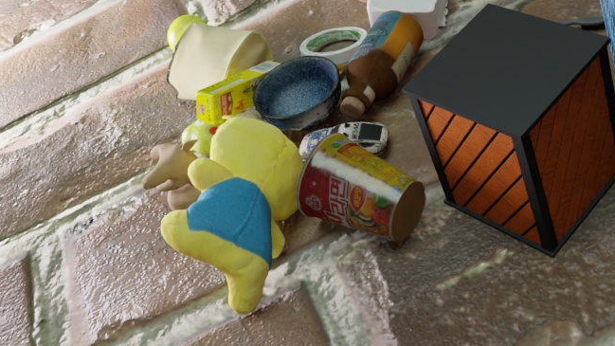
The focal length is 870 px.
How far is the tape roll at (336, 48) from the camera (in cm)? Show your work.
Opposite edges: (300, 44), (360, 44)
Actual size ≈ 8.2 cm
Size in pixels = 360 - 300 = 60 px
Distance from the camera = focal length · actual size / size in pixels = 870 · 8.2 / 60 = 118.9 cm
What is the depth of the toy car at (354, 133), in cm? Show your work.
Opposite edges: (301, 141), (388, 137)
Actual size ≈ 10.4 cm
Size in pixels = √((388 - 301)² + (141 - 137)²) = 87 px
Distance from the camera = focal length · actual size / size in pixels = 870 · 10.4 / 87 = 104.0 cm
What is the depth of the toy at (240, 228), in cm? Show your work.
Opposite edges: (237, 116), (246, 315)
Actual size ≈ 21.9 cm
Size in pixels = √((246 - 237)² + (315 - 116)²) = 199 px
Distance from the camera = focal length · actual size / size in pixels = 870 · 21.9 / 199 = 95.7 cm
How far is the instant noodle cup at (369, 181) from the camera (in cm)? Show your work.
Opposite edges: (302, 169), (424, 205)
Actual size ≈ 13.6 cm
Size in pixels = √((424 - 302)² + (205 - 169)²) = 127 px
Distance from the camera = focal length · actual size / size in pixels = 870 · 13.6 / 127 = 93.2 cm
